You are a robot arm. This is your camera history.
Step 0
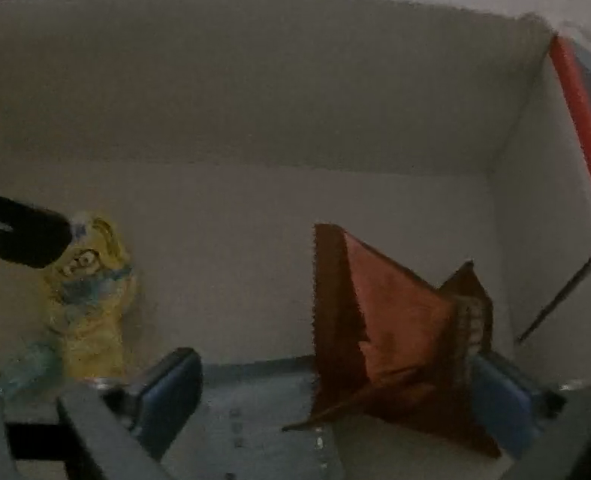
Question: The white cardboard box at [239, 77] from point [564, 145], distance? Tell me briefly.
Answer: ~14.6cm

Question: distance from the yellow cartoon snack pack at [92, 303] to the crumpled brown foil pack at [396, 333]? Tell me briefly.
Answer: Best guess: 13.0cm.

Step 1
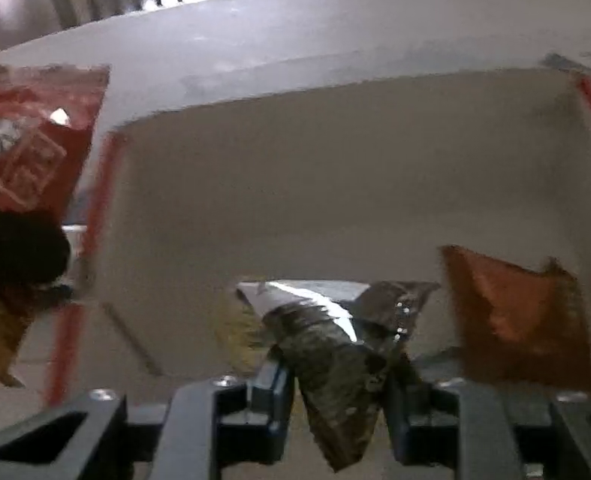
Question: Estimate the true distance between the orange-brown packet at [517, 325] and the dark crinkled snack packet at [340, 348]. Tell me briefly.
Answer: Close to 16.7cm.

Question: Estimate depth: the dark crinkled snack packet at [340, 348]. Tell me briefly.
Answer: That's 11.0cm.

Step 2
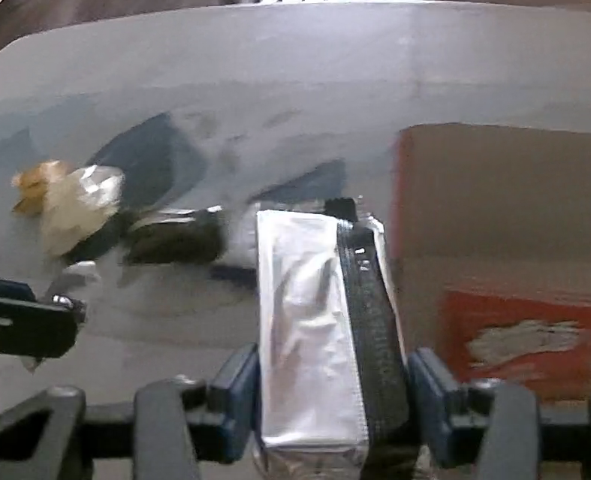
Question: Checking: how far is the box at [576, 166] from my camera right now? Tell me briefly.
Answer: Maybe 29.6cm.

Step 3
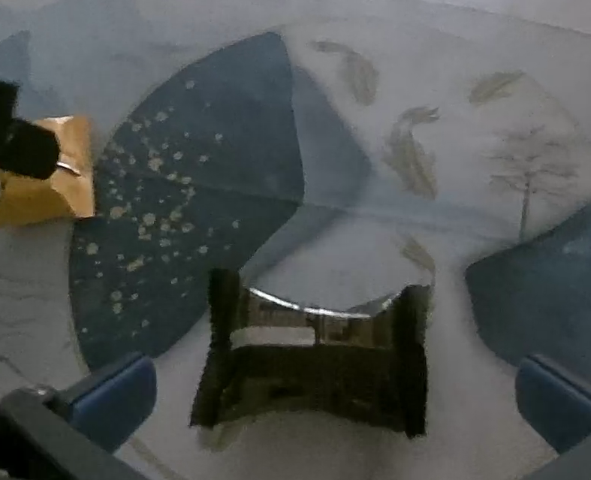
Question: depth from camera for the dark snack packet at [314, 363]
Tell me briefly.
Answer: Its depth is about 17.1cm.

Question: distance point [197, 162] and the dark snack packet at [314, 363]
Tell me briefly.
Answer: Approximately 11.8cm.

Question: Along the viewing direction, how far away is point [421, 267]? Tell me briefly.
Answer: Roughly 21.7cm.

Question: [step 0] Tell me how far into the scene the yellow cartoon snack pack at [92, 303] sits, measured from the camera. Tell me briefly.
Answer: Its depth is about 23.2cm.

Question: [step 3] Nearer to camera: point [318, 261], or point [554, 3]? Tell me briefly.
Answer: Point [318, 261] sits closer.

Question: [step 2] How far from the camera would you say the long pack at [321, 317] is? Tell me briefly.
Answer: Close to 14.3cm.

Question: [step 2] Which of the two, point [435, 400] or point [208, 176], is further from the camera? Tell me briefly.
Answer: Point [208, 176] lies farther out.

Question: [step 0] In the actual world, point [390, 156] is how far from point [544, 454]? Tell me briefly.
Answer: Best guess: 23.1cm.

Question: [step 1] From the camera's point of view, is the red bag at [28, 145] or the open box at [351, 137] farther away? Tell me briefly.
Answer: The open box, it's more distant.

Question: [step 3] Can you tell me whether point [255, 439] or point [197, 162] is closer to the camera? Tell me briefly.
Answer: Point [255, 439] sits closer.

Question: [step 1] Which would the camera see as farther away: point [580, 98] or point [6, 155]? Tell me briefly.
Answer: It's point [580, 98].

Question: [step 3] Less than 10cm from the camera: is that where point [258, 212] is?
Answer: no

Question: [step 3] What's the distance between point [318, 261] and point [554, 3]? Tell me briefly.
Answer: About 21.8cm, straight-line.

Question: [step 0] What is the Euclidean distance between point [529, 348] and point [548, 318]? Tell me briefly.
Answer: That's roughly 2.2cm.

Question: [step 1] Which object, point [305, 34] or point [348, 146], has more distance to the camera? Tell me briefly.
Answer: Point [305, 34] is more distant.

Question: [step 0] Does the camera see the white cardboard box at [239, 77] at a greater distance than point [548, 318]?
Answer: yes

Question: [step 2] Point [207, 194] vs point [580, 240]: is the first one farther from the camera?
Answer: yes

